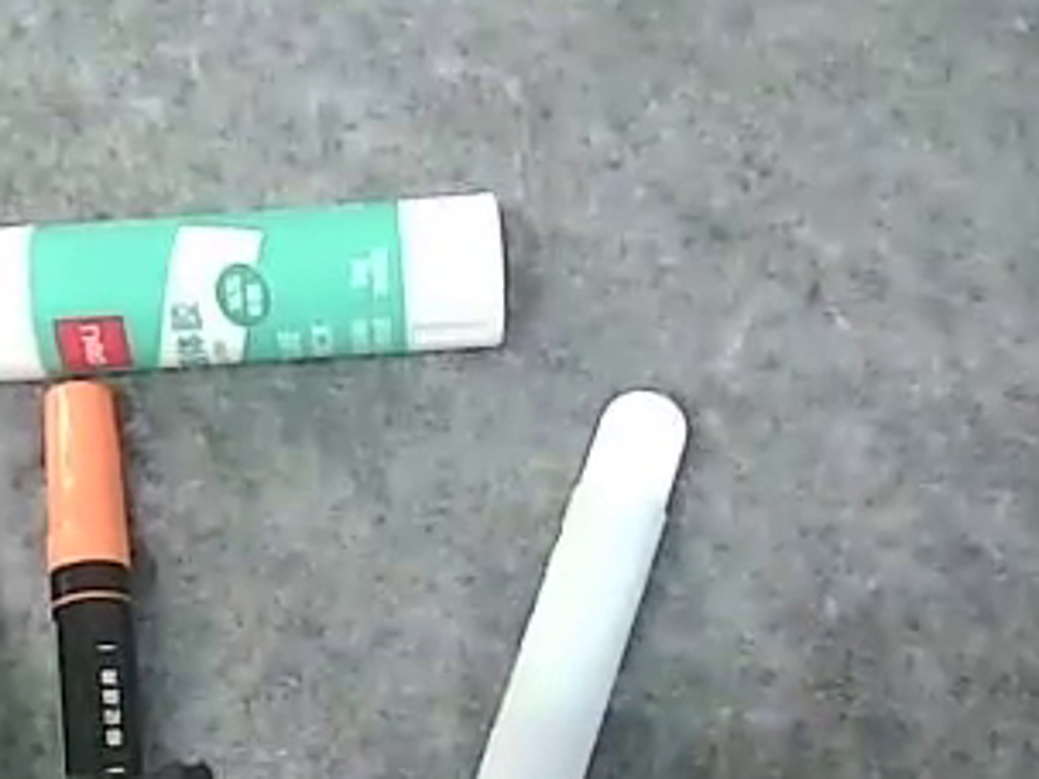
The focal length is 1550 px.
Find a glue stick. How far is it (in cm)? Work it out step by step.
Position in the image: (358, 279)
Edge pixels: (179, 218), (189, 365)
Size in the image = √((189 - 179)² + (365 - 218)²) = 147 px
Actual size ≈ 1.9 cm
Distance = focal length · actual size / size in the image = 1550 · 1.9 / 147 = 20.0 cm
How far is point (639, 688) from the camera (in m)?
0.19
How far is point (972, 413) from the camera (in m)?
0.20
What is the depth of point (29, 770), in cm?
19.5
